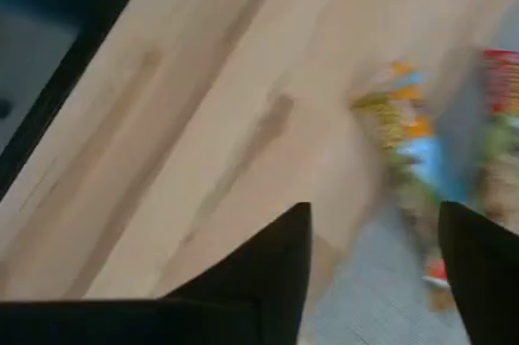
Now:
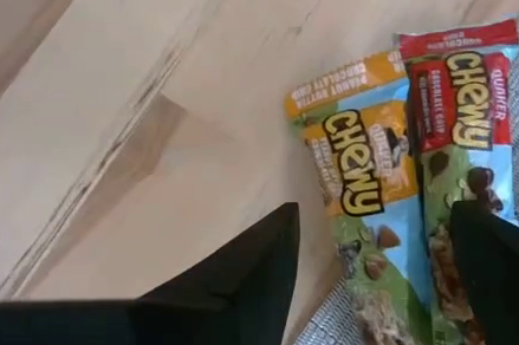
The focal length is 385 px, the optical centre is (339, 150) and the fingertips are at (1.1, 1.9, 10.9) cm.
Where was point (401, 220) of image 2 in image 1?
[424, 148]
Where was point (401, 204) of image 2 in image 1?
[423, 141]
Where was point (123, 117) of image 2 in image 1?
[262, 107]
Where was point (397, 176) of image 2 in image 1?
[419, 126]
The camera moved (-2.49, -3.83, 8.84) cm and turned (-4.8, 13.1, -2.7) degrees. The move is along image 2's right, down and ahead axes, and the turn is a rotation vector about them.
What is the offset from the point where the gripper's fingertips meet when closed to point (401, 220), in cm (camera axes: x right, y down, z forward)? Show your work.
In image 1: (424, 148)
Lens distortion: small
Corrected for the turn = (424, 148) rotated by (4.8, -13.1, 2.7) degrees = (336, 118)
Parallax in y = 118 − 220 = -102 px
Pixels from centre = 118 − 150 = -32 px
Depth = (focal length × move down − pixels from centre × move ahead) ÷ parallax = (385 × (-3.83) − (-32) × 8.84) ÷ (-102) = (-1474.55 − (-282.88)) ÷ (-102) = -1191.67 ÷ (-102) = 11.7 cm
Right of the camera = (x − centre x) × depth ÷ focal length = (401 − 339) × 11.7 ÷ 385 = 1.9 cm
Down from the camera = (y − centre y) × depth ÷ focal length = (220 − 150) × 11.7 ÷ 385 = 2.1 cm
From the fingertips = (right, down, depth) − fingertips = (1.9, 2.1, 11.7) − (1.1, 1.9, 10.9) = (0.8, 0.2, 0.8) cm
Between the fingers? maybe
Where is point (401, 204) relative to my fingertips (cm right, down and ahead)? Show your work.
In image 1: (423, 141)
Lens distortion: small
Corrected for the turn = (423, 141) rotated by (4.8, -13.1, 2.7) degrees = (335, 111)
Parallax in y = 111 − 204 = -93 px
Pixels from centre = 111 − 150 = -39 px
Depth = (focal length × move down − pixels from centre × move ahead) ÷ parallax = (385 × (-3.83) − (-39) × 8.84) ÷ (-93) = (-1474.55 − (-344.76)) ÷ (-93) = -1129.79 ÷ (-93) = 12.1 cm
Right of the camera = (x − centre x) × depth ÷ focal length = (401 − 339) × 12.1 ÷ 385 = 1.9 cm
Down from the camera = (y − centre y) × depth ÷ focal length = (204 − 150) × 12.1 ÷ 385 = 1.7 cm
From the fingertips = (right, down, depth) − fingertips = (1.9, 1.7, 12.1) − (1.1, 1.9, 10.9) = (0.8, -0.2, 1.2) cm
Between the fingers? maybe
